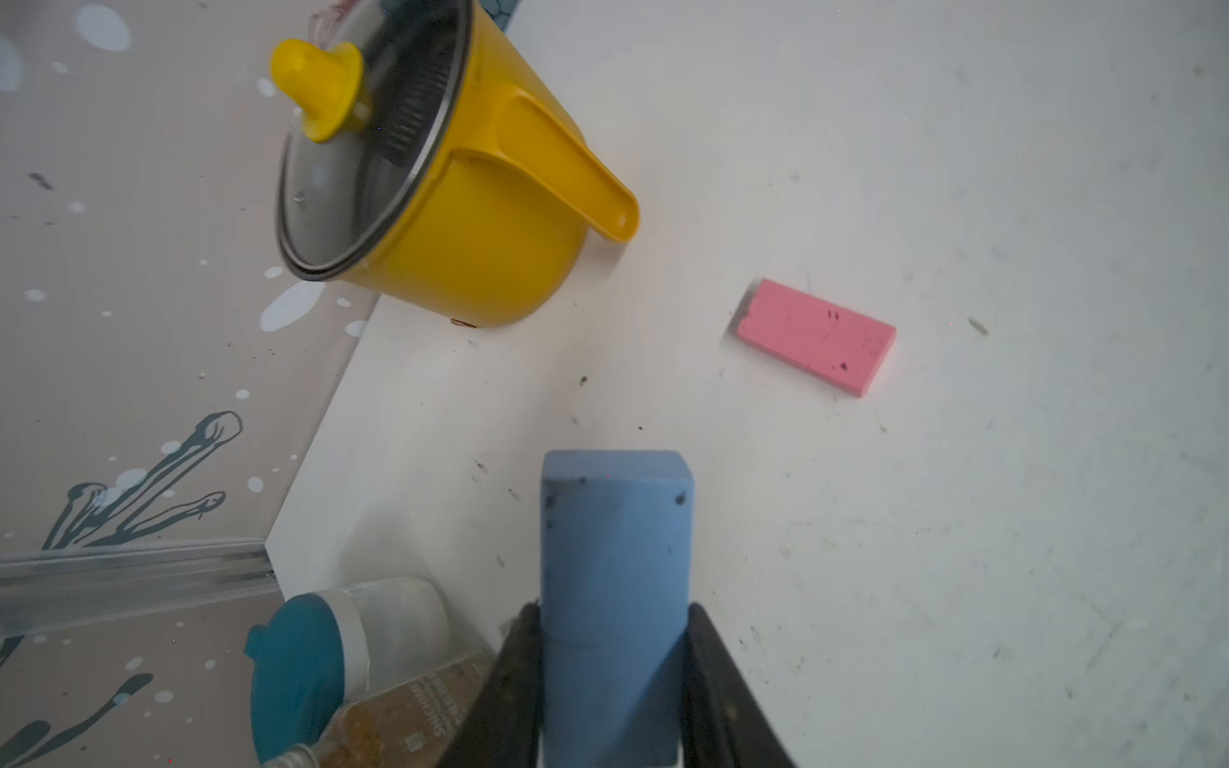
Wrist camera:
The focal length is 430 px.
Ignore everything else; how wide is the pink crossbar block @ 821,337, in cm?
Looks like 3 centimeters.
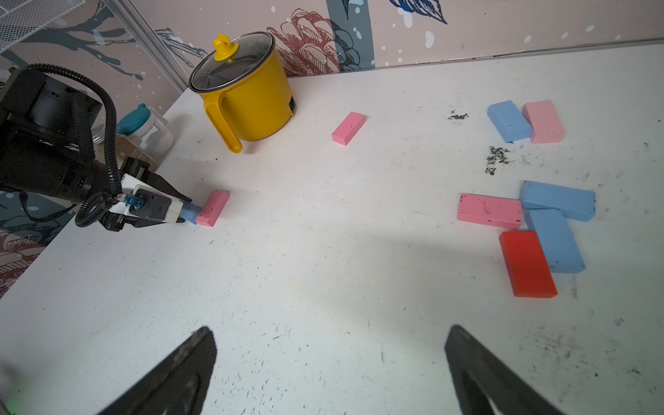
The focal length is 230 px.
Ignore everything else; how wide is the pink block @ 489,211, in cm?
Looks like 3 centimeters.
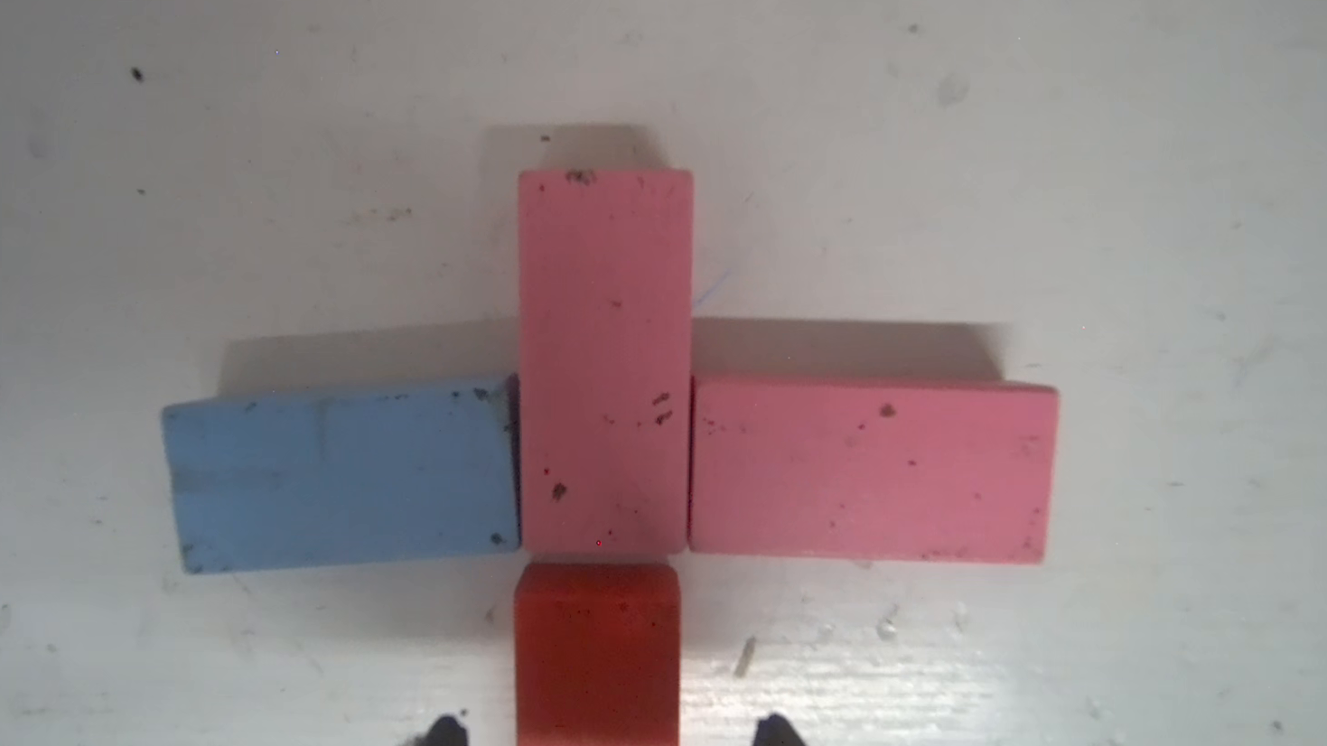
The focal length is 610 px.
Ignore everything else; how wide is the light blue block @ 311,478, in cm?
Looks like 3 centimeters.
